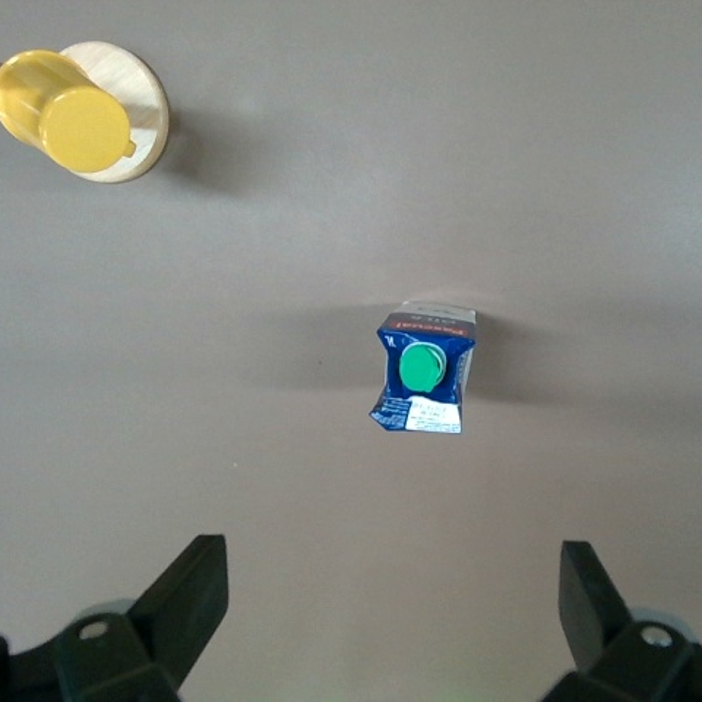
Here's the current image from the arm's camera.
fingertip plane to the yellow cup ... 10.5 inches
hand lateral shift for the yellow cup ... 10.6 inches left
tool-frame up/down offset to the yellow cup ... 8.8 inches up
